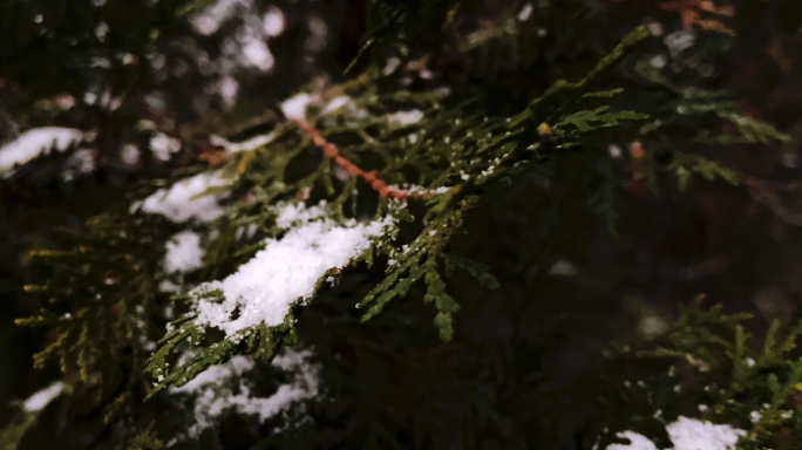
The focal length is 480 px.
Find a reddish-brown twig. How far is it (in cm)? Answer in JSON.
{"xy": [348, 164], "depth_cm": 11.1}
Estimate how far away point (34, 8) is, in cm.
10.7
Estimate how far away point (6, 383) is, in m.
0.141
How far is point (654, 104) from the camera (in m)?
0.112
